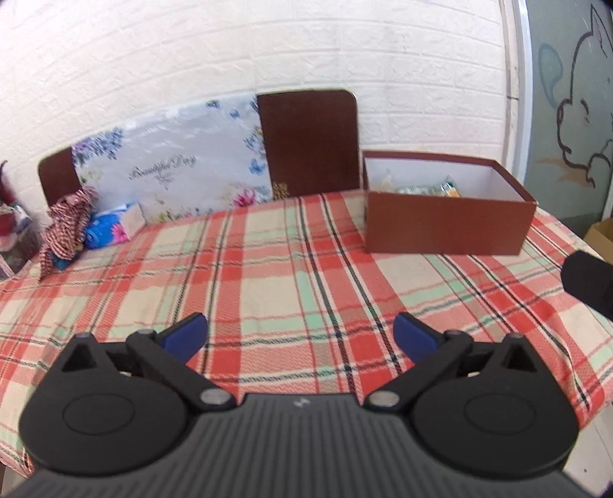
**Tell me the distance from the viewpoint to the brown box at <446, 226>.
(A) 38.5 cm (B) 76.6 cm (C) 19.4 cm**
A

**The blue packet at <109, 230> is less than 30 cm from camera, true?
(A) No (B) Yes**
A

**Quick one: the point at <430, 211> or the point at <426, 385>, which is farther out from the camera?
(A) the point at <426, 385> (B) the point at <430, 211>**
B

